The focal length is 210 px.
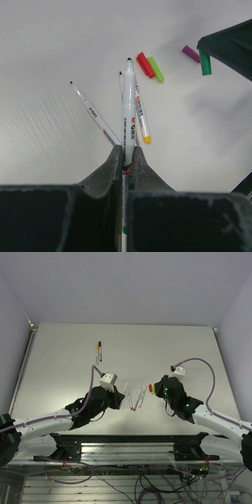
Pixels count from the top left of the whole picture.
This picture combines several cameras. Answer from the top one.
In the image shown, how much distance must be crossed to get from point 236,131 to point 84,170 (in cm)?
27.5

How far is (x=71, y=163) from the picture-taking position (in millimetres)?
248

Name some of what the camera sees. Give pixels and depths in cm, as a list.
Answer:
- grey-white pen (127, 105): 13.6 cm

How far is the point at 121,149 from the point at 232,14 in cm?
48.6

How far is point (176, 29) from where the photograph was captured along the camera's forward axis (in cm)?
37.6

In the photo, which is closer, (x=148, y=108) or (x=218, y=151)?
(x=148, y=108)

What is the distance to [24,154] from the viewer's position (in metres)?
0.234

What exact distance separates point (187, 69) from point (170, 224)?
1.184 ft

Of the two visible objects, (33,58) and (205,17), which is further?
(205,17)

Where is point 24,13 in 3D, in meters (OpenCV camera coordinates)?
(-0.136, -0.150, 0.282)

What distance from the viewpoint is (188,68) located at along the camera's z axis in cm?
35.8

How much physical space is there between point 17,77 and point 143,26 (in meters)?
0.216

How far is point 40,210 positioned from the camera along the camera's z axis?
3.4 centimetres

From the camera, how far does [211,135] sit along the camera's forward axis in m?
0.335

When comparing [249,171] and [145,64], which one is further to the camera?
[249,171]

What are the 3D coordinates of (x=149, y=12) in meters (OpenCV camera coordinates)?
(0.043, -0.203, 0.364)

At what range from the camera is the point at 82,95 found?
0.273 m

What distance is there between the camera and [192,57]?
36.5cm
